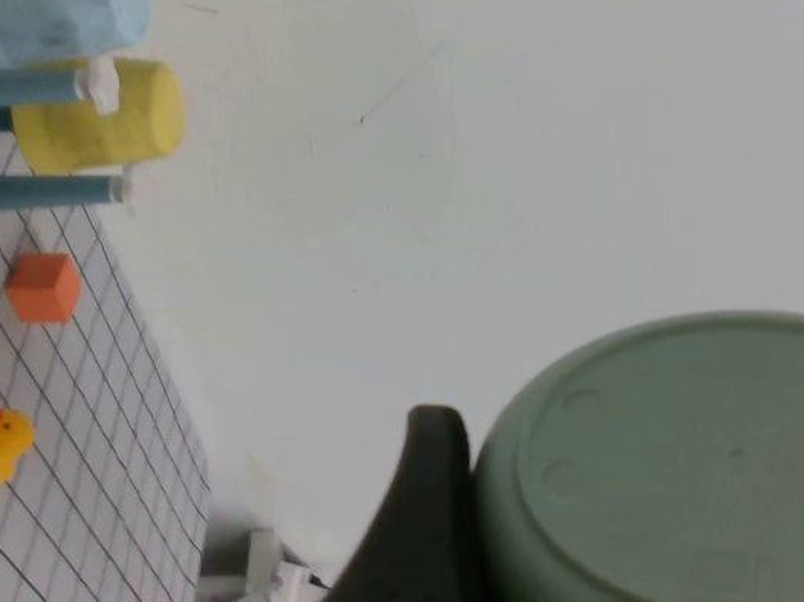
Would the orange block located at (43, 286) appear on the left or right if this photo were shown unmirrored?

left

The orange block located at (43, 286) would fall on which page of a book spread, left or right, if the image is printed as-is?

left

